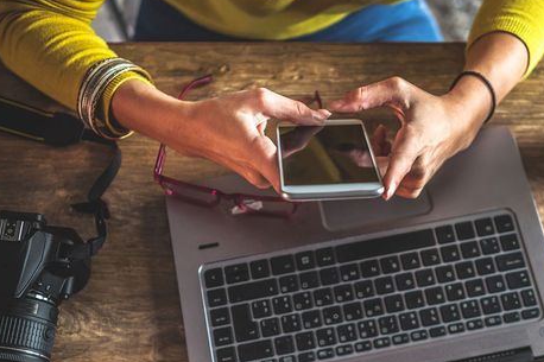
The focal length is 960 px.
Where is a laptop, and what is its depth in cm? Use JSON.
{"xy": [362, 302], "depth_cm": 89.7}
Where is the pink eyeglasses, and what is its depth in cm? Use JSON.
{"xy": [215, 194], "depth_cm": 92.9}
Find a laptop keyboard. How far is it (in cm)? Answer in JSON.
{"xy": [368, 294], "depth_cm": 90.0}
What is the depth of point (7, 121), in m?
0.975
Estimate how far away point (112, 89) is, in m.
0.930
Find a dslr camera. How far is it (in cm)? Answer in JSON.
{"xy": [10, 285], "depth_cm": 84.3}
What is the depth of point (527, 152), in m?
0.981
